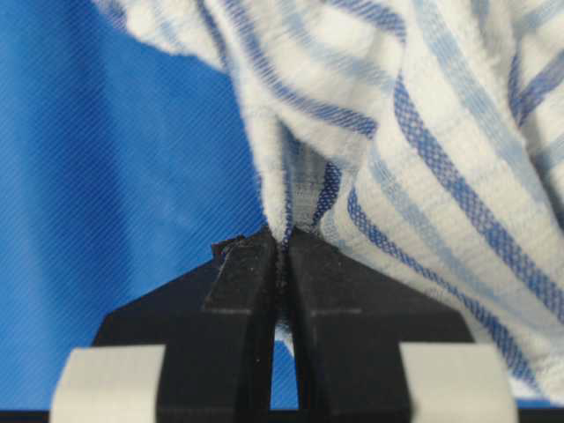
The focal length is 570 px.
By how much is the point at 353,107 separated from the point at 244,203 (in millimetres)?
40

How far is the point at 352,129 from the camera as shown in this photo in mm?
159

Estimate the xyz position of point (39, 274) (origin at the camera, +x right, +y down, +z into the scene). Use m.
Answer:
(-0.069, 0.016, 0.165)

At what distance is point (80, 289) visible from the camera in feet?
0.536

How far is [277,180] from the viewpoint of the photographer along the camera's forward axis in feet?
0.508

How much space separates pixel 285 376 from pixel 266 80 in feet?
0.291

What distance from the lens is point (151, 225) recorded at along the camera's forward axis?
6.40 inches

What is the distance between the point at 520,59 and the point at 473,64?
0.020m

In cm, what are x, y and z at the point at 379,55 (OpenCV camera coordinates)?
(2.7, -4.4, 15.4)

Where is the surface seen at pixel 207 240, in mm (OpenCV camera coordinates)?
(-20, 6, 164)

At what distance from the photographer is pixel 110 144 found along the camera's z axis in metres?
0.164

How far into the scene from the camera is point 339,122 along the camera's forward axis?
0.159m

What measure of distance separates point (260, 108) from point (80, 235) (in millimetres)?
63

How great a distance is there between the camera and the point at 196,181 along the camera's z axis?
16.1 centimetres

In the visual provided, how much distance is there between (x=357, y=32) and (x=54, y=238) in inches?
4.05

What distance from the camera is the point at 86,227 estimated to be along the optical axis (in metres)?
0.163

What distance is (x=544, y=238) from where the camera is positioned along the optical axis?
5.65 inches

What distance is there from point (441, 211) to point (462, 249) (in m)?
0.012
